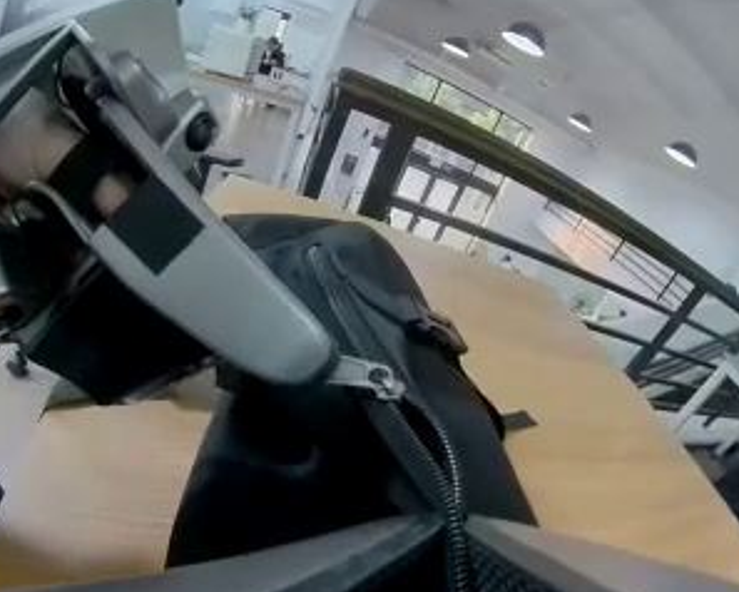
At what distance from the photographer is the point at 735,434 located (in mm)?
1832

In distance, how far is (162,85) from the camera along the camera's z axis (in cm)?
13.4

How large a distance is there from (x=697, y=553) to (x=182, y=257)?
0.531 meters

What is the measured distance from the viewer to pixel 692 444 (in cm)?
179.8

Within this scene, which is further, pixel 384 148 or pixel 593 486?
pixel 384 148

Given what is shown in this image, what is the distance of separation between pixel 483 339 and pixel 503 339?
44 mm

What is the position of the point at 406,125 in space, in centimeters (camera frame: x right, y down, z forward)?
(7.3, -38.3, 81.5)

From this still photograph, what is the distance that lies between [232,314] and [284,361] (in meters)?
0.020

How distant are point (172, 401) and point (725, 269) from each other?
7.010 m

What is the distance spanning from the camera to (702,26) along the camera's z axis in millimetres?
2642

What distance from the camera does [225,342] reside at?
0.106 metres

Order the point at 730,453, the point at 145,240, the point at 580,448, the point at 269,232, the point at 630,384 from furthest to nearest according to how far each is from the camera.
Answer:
the point at 730,453, the point at 630,384, the point at 580,448, the point at 269,232, the point at 145,240

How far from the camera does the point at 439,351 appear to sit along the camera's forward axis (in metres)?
0.213

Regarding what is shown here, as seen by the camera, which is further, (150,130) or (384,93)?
(384,93)

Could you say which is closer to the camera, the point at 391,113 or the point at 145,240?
the point at 145,240

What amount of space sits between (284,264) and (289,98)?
2386mm

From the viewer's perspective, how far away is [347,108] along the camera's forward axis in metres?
0.784

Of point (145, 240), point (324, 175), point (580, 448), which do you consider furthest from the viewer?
point (324, 175)

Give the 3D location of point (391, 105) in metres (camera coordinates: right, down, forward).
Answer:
(0.037, -0.409, 0.777)

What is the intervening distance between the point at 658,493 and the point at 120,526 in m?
0.535

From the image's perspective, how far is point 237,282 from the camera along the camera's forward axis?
0.348ft

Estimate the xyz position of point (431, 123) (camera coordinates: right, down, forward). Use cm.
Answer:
(12.7, -39.0, 80.6)

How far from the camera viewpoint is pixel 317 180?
880mm
